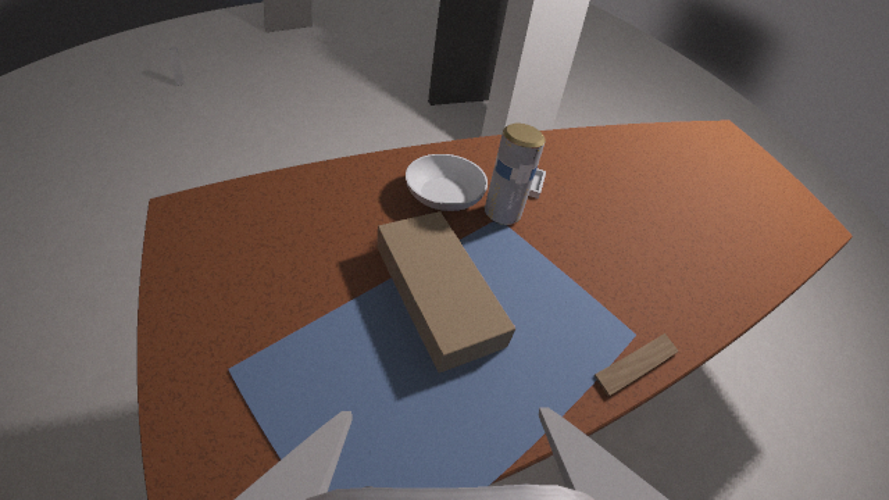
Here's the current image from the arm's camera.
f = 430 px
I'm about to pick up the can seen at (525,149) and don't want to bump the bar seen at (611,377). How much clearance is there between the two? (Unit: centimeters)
23.2 cm
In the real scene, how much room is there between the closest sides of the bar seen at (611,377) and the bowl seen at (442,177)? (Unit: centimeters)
26.8 cm
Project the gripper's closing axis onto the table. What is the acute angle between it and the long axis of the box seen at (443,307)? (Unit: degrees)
66°
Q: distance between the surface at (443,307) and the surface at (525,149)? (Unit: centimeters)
20.8 cm
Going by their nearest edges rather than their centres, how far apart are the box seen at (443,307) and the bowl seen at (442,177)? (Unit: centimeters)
2.6 cm
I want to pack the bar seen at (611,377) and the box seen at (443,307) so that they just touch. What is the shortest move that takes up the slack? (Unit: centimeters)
10.1 cm
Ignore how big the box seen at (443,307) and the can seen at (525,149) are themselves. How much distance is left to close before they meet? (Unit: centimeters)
7.8 cm
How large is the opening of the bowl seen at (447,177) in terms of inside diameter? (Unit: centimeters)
11.0 cm
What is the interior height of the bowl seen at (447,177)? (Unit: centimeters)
2.8 cm
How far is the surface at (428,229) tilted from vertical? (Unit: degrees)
90°
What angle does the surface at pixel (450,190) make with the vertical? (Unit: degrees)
90°
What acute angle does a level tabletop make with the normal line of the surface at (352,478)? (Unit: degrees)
90°
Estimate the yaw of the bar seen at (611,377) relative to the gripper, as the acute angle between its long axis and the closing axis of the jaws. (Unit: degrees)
25°
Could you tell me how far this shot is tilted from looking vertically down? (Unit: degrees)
44°
